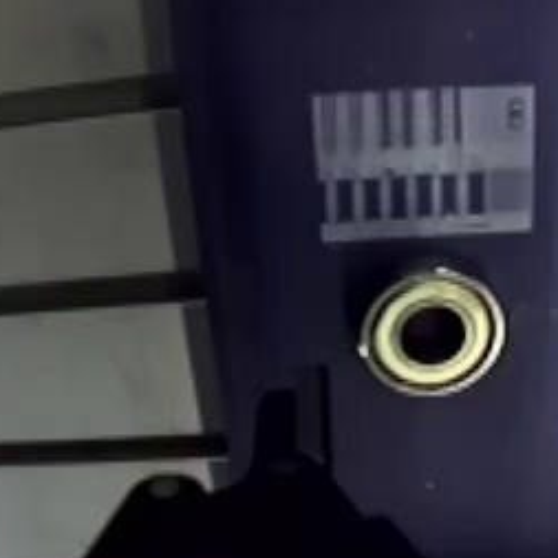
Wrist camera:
distance from the bearing at (431, 331) to the dark tray at (256, 151): 6.0 centimetres
sensor-to-barcode label at (428, 162) distance: 18.9 centimetres
sensor-to-dark tray at (256, 151) distance: 18.7 centimetres
the bearing at (431, 331) z-depth: 20.3 centimetres
